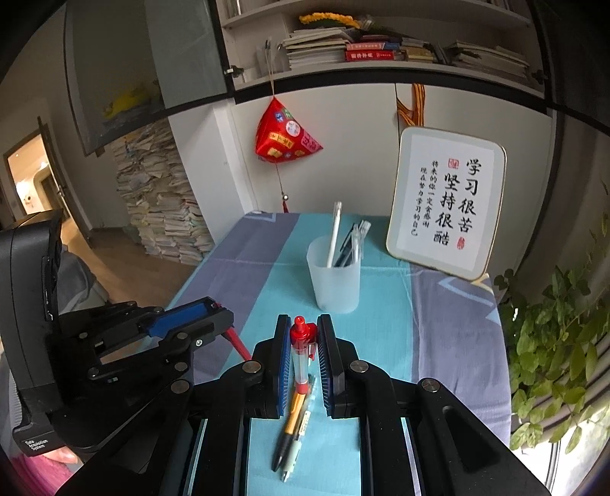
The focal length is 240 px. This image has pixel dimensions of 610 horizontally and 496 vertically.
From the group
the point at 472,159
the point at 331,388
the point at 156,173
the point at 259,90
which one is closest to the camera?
the point at 331,388

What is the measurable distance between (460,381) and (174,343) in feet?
1.004

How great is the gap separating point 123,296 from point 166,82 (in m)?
1.379

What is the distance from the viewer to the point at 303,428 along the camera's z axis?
0.703ft

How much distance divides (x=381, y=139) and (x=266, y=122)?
319mm

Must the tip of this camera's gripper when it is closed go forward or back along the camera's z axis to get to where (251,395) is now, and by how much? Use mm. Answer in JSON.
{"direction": "back", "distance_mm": 60}

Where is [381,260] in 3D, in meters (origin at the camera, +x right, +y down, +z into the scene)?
(0.139, -0.001, 0.406)

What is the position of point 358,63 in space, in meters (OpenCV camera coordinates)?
(0.147, -0.526, 0.450)

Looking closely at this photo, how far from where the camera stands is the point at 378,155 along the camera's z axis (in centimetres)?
60.2

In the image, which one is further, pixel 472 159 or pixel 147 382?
pixel 472 159

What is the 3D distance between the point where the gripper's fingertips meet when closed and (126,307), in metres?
0.132

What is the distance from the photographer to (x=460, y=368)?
0.750ft

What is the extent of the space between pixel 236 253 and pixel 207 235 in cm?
72.8

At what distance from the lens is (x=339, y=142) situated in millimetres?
612

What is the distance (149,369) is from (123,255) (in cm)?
228.9

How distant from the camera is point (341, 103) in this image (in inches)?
21.02

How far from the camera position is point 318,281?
0.304 metres

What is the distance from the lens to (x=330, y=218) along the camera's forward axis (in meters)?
0.539

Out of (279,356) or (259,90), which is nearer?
(279,356)

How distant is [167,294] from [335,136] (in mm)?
1225

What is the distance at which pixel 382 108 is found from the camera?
507mm

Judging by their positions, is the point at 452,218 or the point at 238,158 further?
the point at 238,158

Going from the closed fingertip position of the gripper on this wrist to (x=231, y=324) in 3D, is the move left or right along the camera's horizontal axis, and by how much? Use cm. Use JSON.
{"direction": "left", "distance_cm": 5.4}

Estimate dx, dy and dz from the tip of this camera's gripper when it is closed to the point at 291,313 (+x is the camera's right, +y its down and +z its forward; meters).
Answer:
(-0.020, 0.043, 0.224)

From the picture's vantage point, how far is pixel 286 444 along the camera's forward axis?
0.653 ft

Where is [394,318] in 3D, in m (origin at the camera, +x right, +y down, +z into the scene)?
(0.131, 0.083, 0.312)

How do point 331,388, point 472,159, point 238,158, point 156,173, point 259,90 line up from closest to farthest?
1. point 331,388
2. point 472,159
3. point 259,90
4. point 238,158
5. point 156,173
